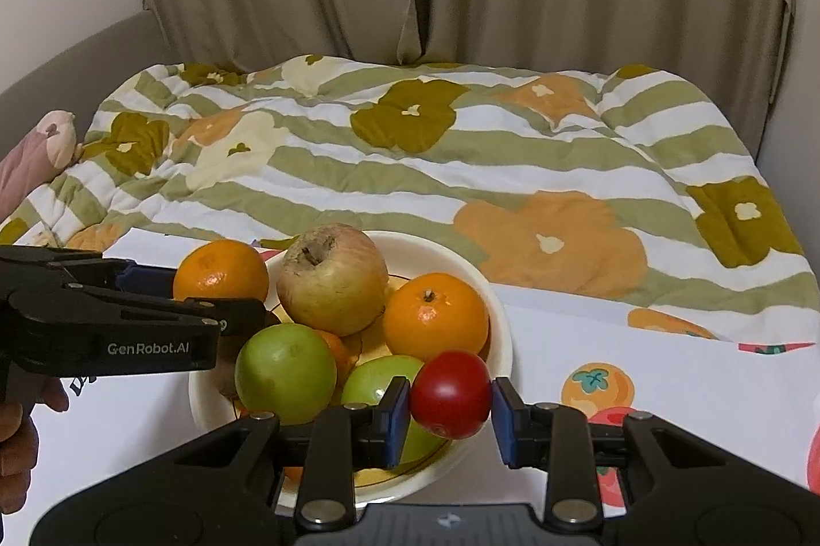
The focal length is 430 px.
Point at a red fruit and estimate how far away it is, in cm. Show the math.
Position in the image: (451, 392)
Opposite edges: (445, 438), (457, 350)
Size in the image = √((457 - 445)² + (438 - 350)²) = 89 px
Real size ≈ 2.9 cm
Distance from the camera = focal length × real size / size in the image = 430 × 2.9 / 89 = 14.0 cm
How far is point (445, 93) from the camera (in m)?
0.848
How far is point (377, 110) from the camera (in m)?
0.896
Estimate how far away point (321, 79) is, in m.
1.082
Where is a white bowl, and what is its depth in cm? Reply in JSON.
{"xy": [410, 257], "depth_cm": 30.6}
